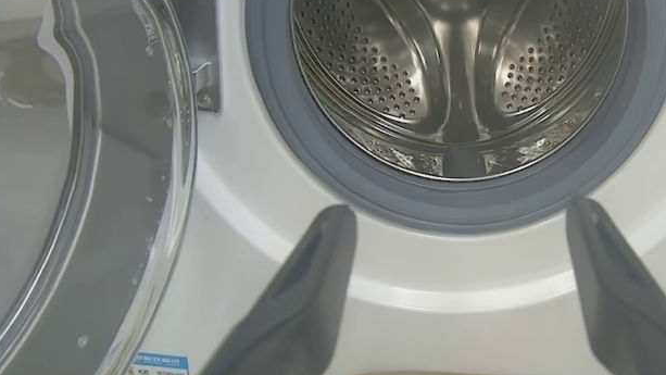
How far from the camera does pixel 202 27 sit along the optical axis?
15.28 inches

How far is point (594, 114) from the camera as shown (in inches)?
16.28

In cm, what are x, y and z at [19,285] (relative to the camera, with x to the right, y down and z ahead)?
(-15.4, 4.7, 31.8)

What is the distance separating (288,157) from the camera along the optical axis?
0.445 metres

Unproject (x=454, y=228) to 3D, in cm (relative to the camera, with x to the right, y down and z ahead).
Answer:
(10.5, 3.8, 46.3)

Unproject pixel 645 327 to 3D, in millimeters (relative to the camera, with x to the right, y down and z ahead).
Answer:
(41, 20, 66)

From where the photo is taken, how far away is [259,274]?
1.605ft

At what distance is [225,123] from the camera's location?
435 millimetres

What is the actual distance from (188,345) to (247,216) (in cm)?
15.6

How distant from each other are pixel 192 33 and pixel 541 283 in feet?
1.172

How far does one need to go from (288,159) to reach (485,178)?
0.549 feet

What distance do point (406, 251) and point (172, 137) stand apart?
0.881 feet

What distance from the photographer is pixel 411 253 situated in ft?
1.590

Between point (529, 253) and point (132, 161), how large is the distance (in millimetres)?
333

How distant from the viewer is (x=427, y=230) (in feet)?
1.545

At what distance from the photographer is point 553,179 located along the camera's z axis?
1.411 ft

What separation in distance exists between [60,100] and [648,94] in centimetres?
37.7

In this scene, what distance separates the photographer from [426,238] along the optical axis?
1.555ft
